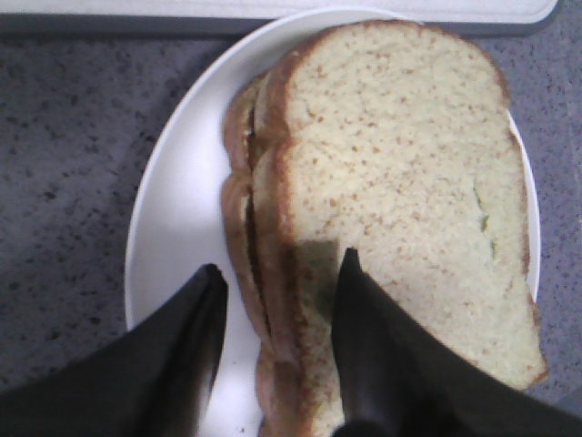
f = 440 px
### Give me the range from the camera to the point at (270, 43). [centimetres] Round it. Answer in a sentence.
From the viewpoint of this photo, the point at (270, 43) is 15 cm away.

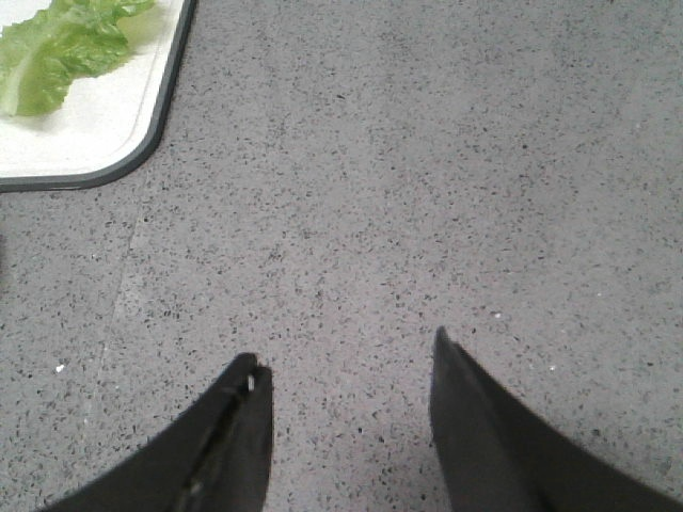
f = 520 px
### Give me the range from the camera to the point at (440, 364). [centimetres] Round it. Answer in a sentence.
From the viewpoint of this photo, the point at (440, 364) is 10 cm away.

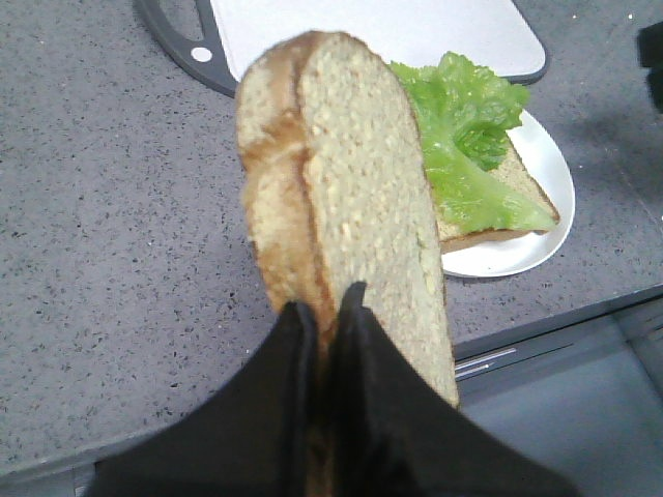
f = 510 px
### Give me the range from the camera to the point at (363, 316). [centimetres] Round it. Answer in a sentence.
From the viewpoint of this photo, the point at (363, 316) is 11 cm away.

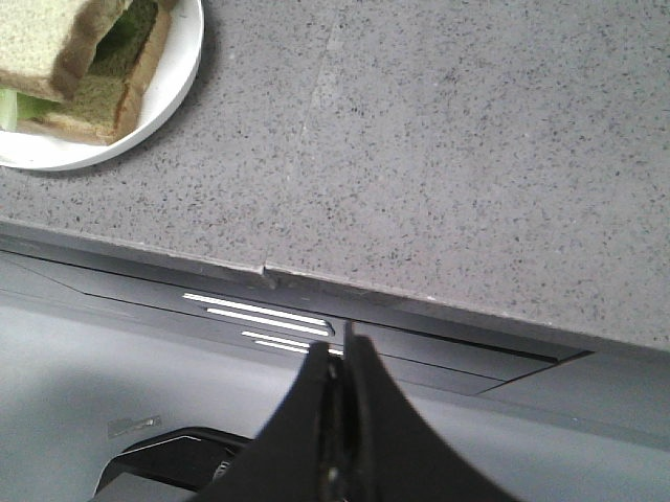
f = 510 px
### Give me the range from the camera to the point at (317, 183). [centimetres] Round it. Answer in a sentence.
From the viewpoint of this photo, the point at (317, 183) is 31 cm away.

